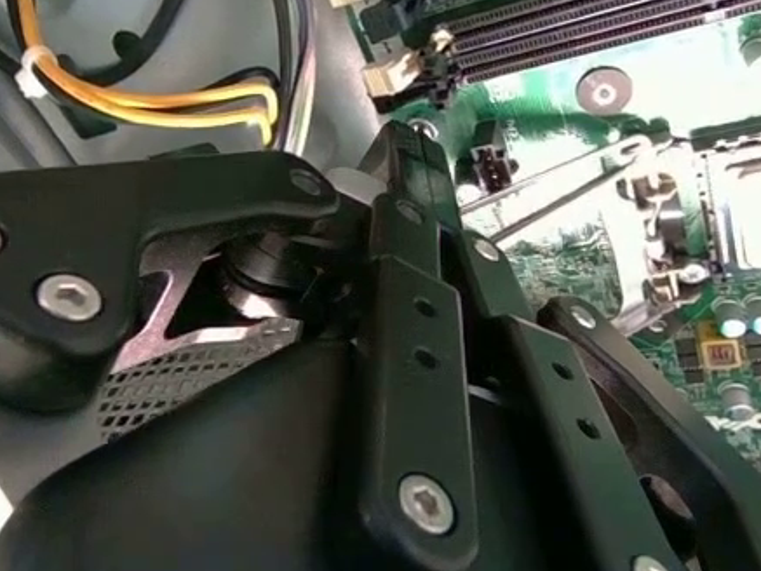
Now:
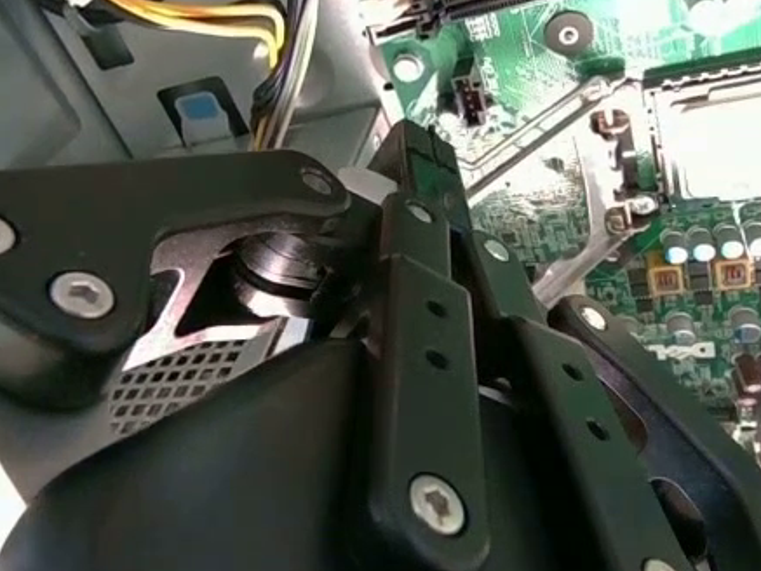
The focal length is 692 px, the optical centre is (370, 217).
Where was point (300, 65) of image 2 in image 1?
[299, 128]
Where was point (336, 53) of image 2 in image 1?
[339, 115]
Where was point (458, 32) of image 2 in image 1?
[477, 94]
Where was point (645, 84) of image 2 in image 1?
[694, 145]
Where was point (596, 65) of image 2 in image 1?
[637, 125]
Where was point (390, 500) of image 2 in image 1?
on the gripper
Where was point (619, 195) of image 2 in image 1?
[661, 266]
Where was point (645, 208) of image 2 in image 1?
[694, 276]
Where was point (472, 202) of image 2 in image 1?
hidden
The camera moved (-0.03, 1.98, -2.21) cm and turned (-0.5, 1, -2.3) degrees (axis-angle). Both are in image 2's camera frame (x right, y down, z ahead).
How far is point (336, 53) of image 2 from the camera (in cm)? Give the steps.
Match in image 1: (339, 115)
Lens distortion: small
With the camera's turn undone = (339, 115) rotated by (0.5, -1, 2.3) degrees = (331, 107)
Shift in y = 107 - 53 = 54 px
Pixels from centre = 107 - 217 = -110 px
Depth = (focal length · move down - pixels from centre · move ahead) / shift = (692 · 1.98 - (-110) · (-2.21)) / 54 = (1370.16 - 243.1) / 54 = 1127.06 / 54 = 20.9 cm
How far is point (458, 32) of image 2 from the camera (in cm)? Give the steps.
Match in image 1: (477, 94)
Lens distortion: small
With the camera's turn undone = (477, 94) rotated by (0.5, -1, 2.3) degrees = (470, 92)
Shift in y = 92 - 32 = 60 px
Pixels from centre = 92 - 217 = -125 px
Depth = (focal length · move down - pixels from centre · move ahead) / shift = (692 · 1.98 - (-125) · (-2.21)) / 60 = (1370.16 - 276.25) / 60 = 1093.91 / 60 = 18.2 cm
